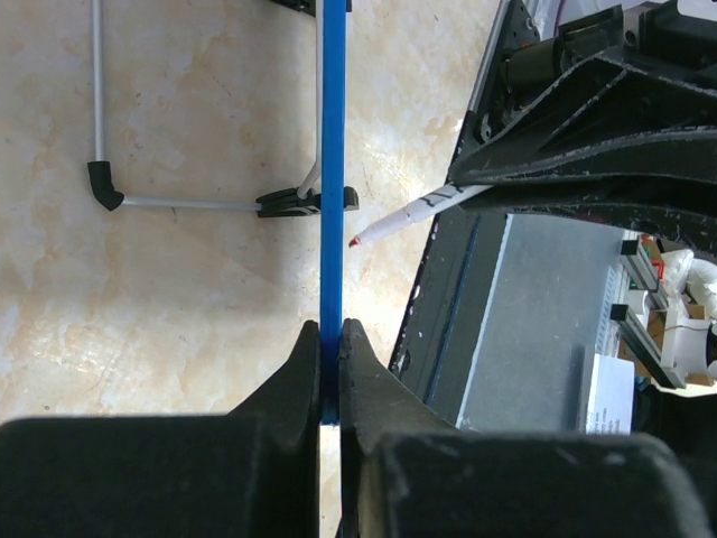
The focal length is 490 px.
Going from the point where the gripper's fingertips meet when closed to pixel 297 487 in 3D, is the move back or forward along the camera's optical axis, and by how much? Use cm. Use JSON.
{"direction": "back", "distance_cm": 10.0}

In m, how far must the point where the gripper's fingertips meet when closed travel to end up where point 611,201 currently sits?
0.128

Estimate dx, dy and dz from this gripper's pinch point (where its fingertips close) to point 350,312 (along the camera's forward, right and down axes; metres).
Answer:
(0.240, 0.000, 0.015)

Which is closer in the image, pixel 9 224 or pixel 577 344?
pixel 9 224

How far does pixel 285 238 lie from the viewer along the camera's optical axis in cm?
33.6

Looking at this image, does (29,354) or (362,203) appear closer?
(29,354)

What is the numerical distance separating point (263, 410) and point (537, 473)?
0.183 feet

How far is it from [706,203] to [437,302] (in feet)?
1.000

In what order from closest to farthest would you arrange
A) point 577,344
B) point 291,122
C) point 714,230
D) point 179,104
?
point 714,230 → point 179,104 → point 291,122 → point 577,344

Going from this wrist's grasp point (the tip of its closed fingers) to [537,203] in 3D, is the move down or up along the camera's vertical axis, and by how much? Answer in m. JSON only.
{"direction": "up", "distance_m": 0.048}

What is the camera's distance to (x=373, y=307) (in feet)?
1.341

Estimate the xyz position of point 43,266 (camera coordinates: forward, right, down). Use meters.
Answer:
(0.227, -0.154, -0.001)

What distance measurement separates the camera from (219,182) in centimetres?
29.6

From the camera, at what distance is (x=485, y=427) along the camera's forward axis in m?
0.033

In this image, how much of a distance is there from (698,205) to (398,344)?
11.14 inches

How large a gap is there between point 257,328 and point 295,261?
56mm

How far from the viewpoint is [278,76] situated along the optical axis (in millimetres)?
328

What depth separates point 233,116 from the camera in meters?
0.303

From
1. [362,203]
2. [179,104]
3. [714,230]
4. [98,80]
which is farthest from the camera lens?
[362,203]

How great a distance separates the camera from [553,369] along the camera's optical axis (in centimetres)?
67.7

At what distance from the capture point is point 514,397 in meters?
0.594

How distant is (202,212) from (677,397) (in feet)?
3.828

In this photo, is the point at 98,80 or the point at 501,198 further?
the point at 98,80

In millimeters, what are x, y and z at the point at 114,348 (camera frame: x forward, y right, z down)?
(253, -131, 43)

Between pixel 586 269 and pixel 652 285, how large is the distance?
11.22 inches

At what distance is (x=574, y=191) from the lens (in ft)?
0.674

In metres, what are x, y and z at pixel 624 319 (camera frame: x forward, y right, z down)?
(0.852, 0.457, 0.088)
